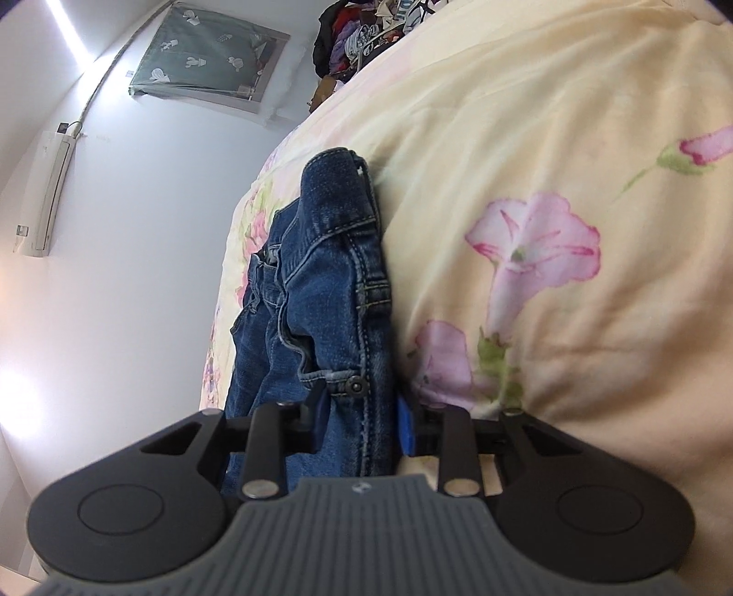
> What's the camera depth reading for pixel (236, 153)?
7.4 feet.
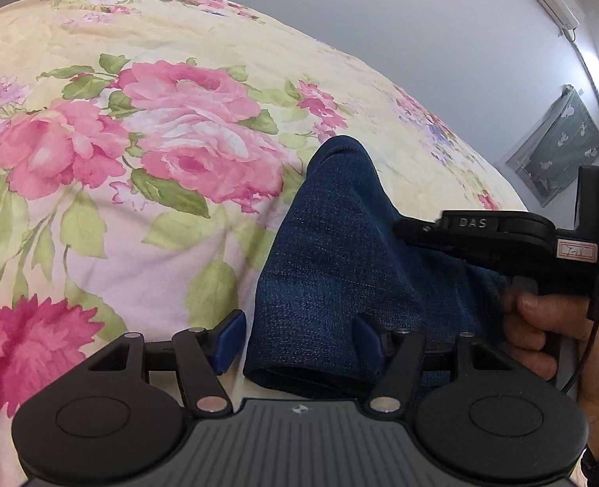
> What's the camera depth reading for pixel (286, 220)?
0.6 feet.
